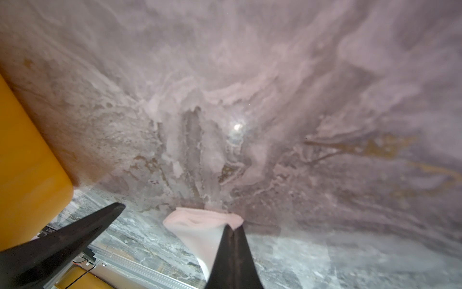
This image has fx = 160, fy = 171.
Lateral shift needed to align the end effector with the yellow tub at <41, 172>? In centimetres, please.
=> Left: 13.7cm.
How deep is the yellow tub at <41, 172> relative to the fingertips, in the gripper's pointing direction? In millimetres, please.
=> 31mm.
